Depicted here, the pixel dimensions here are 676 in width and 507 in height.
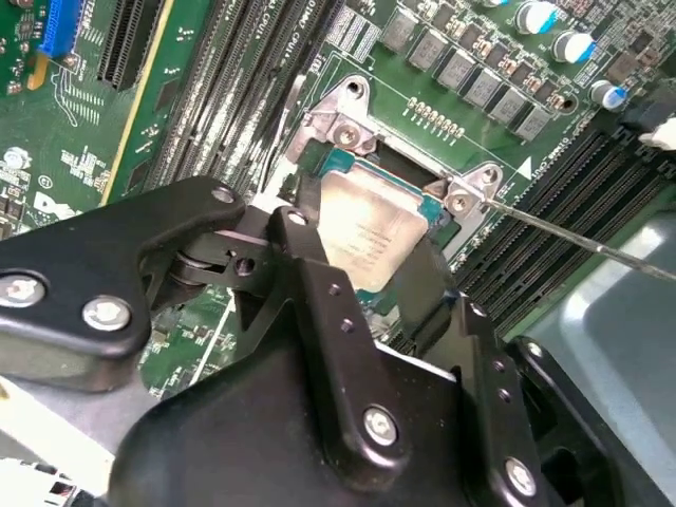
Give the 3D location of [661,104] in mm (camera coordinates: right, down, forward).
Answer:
(98, -44, 124)

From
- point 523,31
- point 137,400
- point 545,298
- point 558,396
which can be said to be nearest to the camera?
point 137,400

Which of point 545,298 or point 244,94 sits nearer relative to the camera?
point 244,94

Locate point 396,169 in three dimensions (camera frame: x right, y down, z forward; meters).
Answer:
(0.021, -0.028, 0.146)

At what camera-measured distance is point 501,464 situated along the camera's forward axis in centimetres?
6.7

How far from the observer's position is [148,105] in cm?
11.4

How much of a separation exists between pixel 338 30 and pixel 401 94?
0.027 meters

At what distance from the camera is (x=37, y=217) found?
0.163m

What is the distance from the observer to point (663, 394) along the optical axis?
127 mm

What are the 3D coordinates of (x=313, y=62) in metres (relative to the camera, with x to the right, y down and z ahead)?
(-0.007, -0.058, 0.129)

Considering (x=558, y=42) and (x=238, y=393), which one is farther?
(x=558, y=42)

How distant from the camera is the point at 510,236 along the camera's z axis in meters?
0.159

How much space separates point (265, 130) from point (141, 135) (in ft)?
0.127

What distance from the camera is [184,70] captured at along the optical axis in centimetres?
12.8

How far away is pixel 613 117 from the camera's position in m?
0.134

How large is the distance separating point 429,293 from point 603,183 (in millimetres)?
78

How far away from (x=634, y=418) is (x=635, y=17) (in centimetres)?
12.2

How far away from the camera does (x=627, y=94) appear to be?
0.427 feet

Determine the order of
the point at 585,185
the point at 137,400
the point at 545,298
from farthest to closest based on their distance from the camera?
the point at 545,298 > the point at 585,185 > the point at 137,400

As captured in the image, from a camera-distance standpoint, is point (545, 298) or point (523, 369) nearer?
point (523, 369)

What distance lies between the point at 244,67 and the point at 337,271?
0.079 meters

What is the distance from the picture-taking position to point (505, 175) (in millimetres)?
147

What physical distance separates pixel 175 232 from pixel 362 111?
7.8 cm
